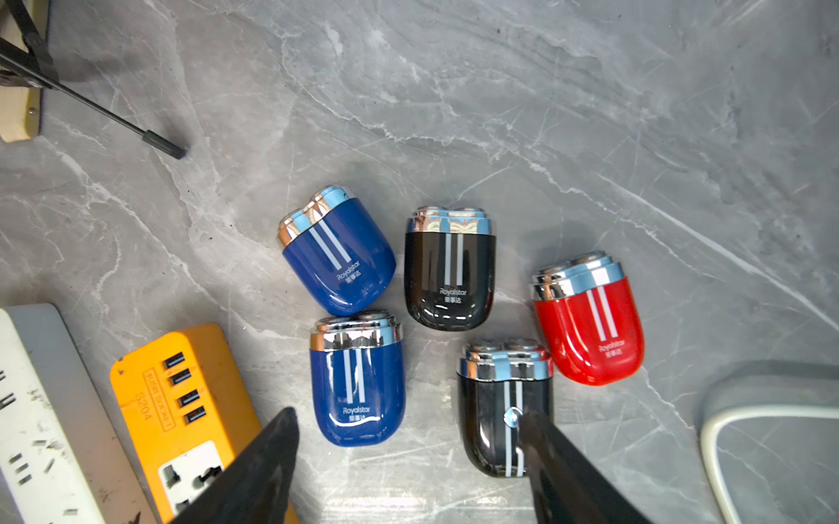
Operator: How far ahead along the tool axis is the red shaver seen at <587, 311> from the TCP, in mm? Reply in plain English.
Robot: The approach-axis offset between the TCP and the red shaver seen at <587, 311> is 76 millimetres.
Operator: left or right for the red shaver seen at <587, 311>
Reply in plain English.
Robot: From the hand's current position, the red shaver seen at <587, 311> is to the right.
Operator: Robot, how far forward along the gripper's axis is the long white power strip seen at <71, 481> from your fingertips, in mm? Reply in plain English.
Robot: To be level with the long white power strip seen at <71, 481>, the gripper must still advance 33 millimetres.
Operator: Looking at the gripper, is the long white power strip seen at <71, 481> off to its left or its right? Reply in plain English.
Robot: The long white power strip seen at <71, 481> lies to the gripper's left.
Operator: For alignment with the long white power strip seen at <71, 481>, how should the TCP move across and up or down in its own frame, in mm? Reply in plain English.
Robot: To line the gripper up with the long white power strip seen at <71, 481> in its own frame, it should move 196 millimetres left and 97 millimetres down.
